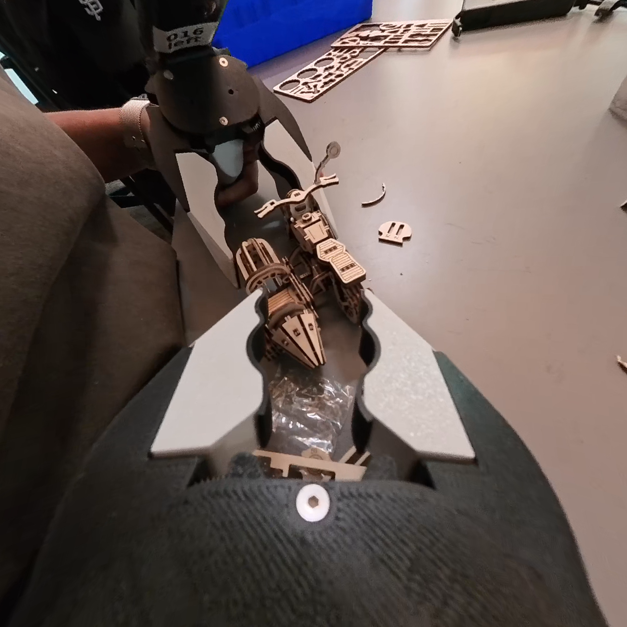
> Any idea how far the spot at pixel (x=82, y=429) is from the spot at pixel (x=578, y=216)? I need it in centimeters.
approx. 35.1 cm
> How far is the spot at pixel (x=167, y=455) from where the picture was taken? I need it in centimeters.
approx. 6.2 cm
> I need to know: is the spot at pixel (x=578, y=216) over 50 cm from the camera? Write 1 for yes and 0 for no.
0
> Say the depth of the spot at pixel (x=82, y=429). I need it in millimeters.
approx. 144 mm
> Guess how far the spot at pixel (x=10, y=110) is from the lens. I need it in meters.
approx. 0.156 m
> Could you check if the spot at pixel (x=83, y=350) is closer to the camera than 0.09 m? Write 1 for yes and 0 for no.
0
